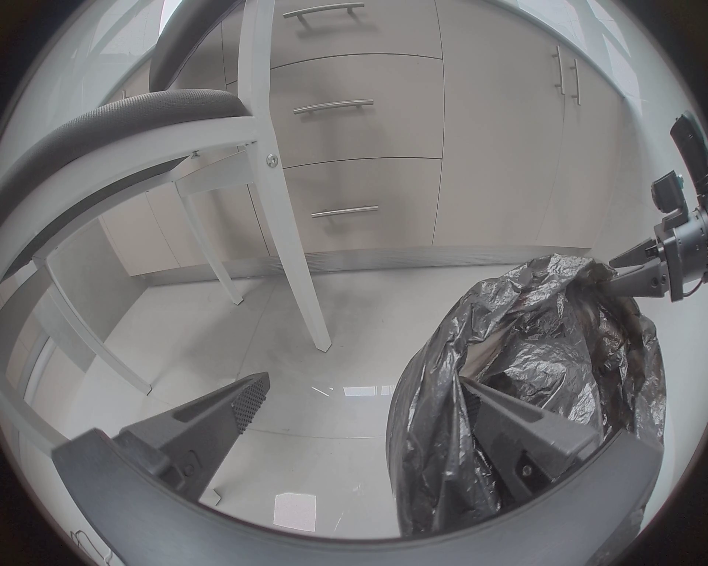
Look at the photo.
how far apart pixel (x=194, y=245) and pixel (x=262, y=418)
Measure in cm.
51.9

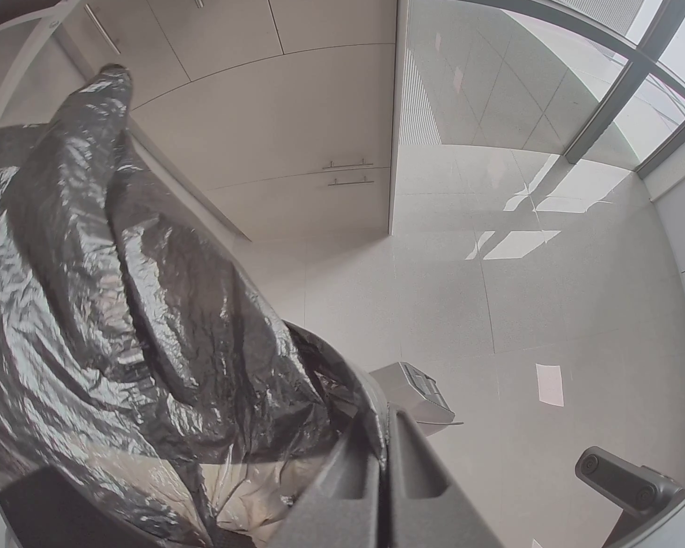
how far apart pixel (x=445, y=151) and pixel (x=452, y=177)
Measure in cm.
19.2

